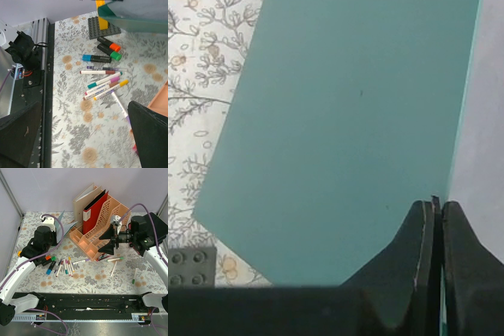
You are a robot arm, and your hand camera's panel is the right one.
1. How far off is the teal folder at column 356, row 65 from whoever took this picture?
201 mm.
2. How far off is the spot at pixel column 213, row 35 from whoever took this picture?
463 mm.
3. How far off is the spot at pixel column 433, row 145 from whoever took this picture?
151 mm.
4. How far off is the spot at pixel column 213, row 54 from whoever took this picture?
459 mm.
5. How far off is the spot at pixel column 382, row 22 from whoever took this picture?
190 mm.
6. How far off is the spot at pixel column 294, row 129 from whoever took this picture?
238 mm.
